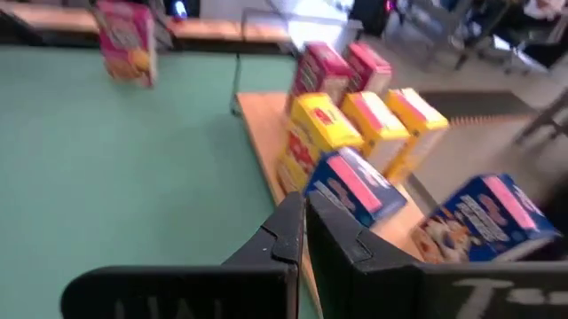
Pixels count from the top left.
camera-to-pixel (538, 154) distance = 243 centimeters.
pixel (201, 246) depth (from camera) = 34 centimeters.
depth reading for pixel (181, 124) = 46 centimeters.
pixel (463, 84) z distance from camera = 308 centimeters.
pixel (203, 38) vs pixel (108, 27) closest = Pixel (108, 27).
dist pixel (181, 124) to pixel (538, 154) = 306 centimeters.
